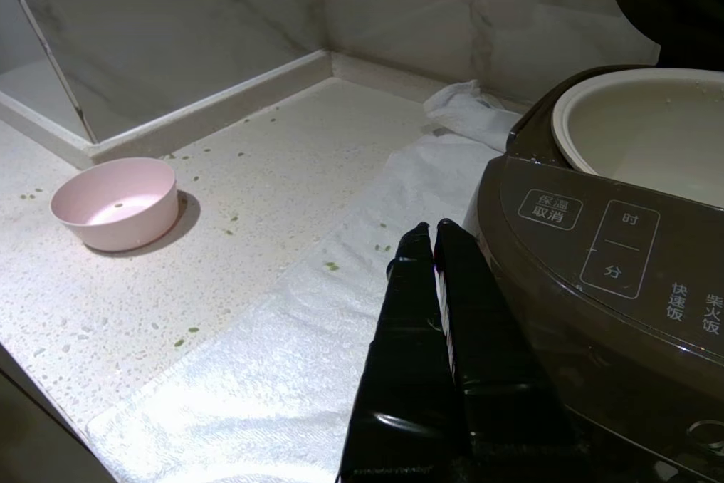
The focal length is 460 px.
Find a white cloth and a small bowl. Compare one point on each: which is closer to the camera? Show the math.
White cloth: at (231, 429), depth ≈ 33.4 cm
Small bowl: at (117, 201), depth ≈ 53.7 cm
Comparison: 33.4 < 53.7
Closer: white cloth
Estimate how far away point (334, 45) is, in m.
0.779
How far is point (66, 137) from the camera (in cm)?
56.4
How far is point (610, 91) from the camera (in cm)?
34.6
